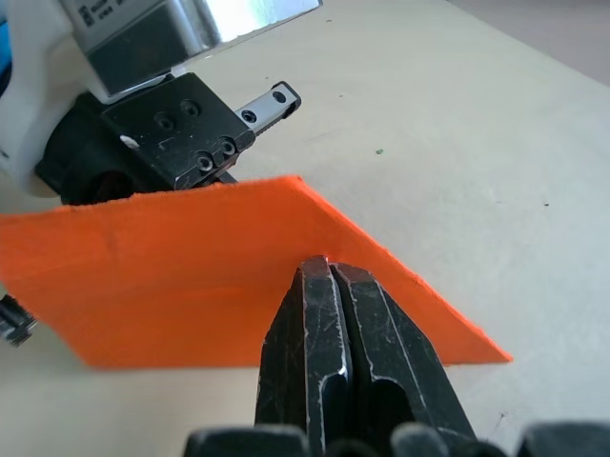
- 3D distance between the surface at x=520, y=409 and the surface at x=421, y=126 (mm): 150
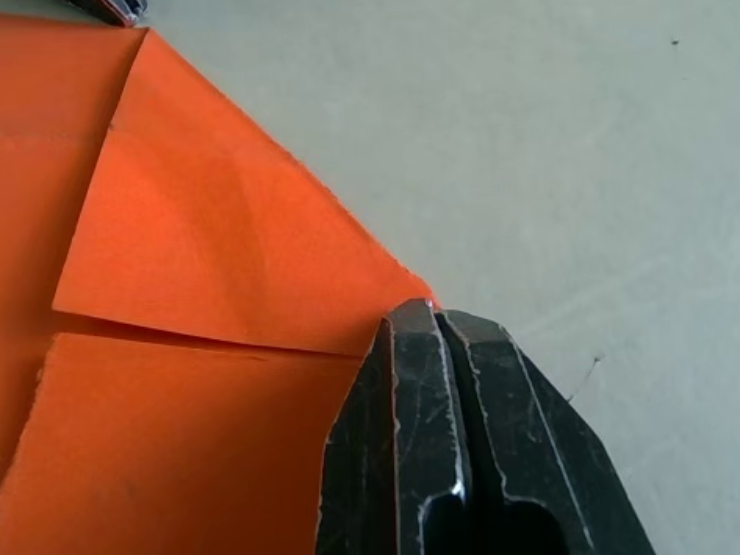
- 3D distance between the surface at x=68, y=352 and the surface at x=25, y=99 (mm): 55
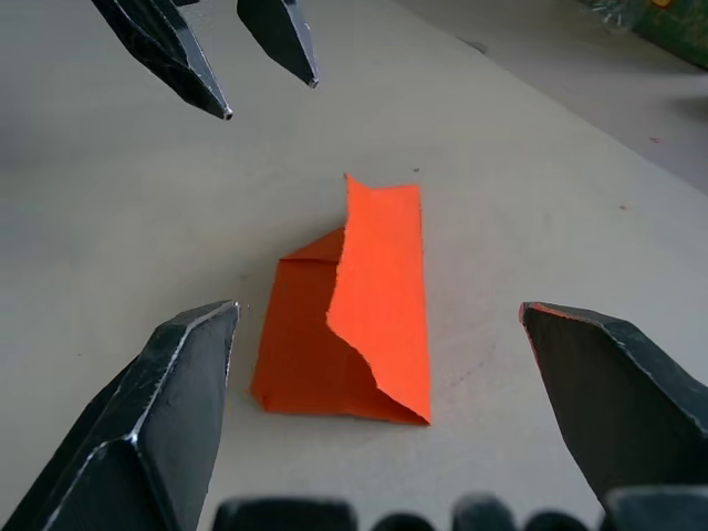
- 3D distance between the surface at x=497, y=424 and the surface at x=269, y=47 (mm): 189
